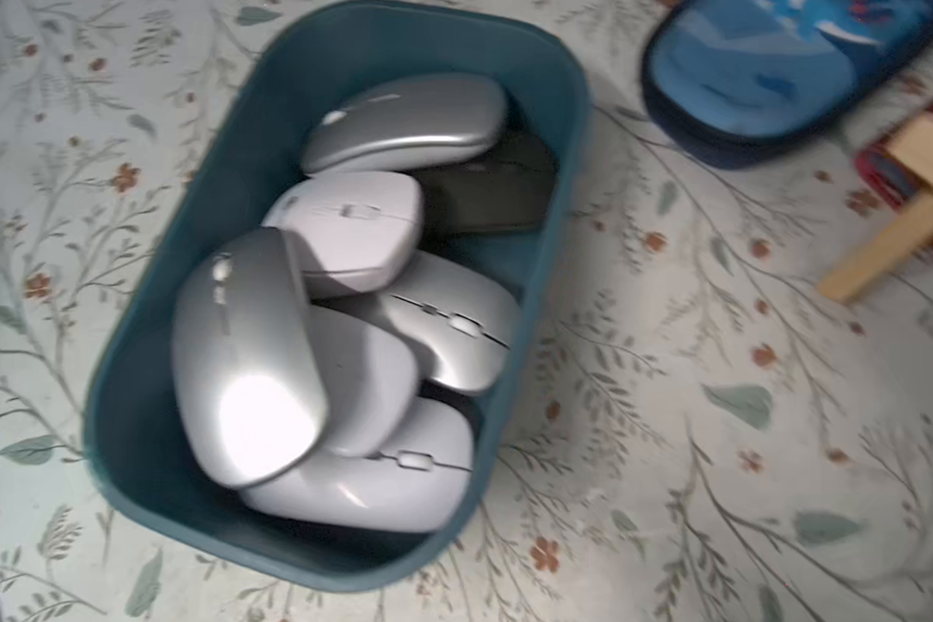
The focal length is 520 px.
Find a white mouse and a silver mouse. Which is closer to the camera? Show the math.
White mouse: at (351, 215), depth ≈ 23.3 cm
Silver mouse: at (253, 399), depth ≈ 19.6 cm
Compare the depths: 19.6 < 23.3
Closer: silver mouse
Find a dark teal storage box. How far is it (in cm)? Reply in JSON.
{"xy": [357, 43], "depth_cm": 27.0}
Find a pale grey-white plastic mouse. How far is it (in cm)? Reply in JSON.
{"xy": [444, 308], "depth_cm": 24.4}
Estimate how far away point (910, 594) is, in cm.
21.6
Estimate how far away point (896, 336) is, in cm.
24.9
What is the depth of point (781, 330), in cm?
25.5
